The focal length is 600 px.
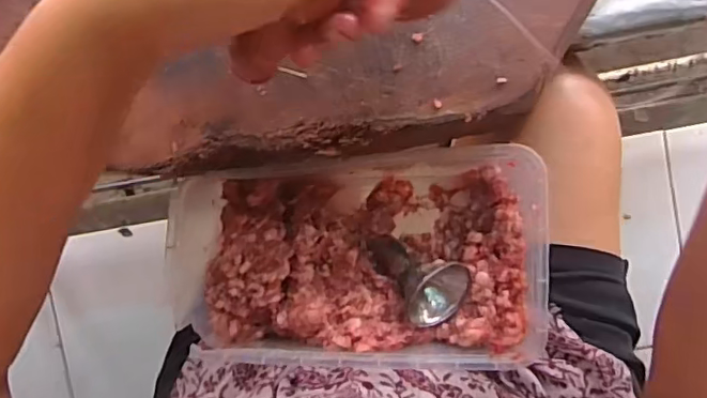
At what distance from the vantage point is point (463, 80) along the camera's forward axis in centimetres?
36.8

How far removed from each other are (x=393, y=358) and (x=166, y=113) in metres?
0.228

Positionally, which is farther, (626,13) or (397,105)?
(626,13)

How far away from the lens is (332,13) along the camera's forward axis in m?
0.259

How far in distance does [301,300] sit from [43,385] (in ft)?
2.976

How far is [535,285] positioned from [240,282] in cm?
21.0

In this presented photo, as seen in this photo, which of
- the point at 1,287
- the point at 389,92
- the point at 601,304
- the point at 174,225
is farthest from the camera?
the point at 601,304

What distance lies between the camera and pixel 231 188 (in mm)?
451

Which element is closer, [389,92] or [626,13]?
[389,92]

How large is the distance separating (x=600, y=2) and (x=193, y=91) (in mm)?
307

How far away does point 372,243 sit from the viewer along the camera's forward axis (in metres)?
0.484

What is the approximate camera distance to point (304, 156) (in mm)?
378

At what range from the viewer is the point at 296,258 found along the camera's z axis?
455mm

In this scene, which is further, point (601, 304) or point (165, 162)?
point (601, 304)

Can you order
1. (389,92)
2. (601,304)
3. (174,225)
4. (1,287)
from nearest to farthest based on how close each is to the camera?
(1,287)
(389,92)
(174,225)
(601,304)

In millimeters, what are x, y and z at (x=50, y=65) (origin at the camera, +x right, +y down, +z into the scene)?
(-114, -50, 229)

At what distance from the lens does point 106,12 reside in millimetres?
216

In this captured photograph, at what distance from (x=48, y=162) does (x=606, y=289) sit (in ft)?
1.324

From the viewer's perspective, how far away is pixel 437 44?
36.7cm

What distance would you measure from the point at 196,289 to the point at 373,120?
0.192 meters

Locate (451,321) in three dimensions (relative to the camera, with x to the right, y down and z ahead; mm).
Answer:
(74, 92, 448)

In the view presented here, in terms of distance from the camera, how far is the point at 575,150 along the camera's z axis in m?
0.457

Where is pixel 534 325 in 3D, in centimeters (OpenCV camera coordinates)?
(12.6, 8.8, 41.4)
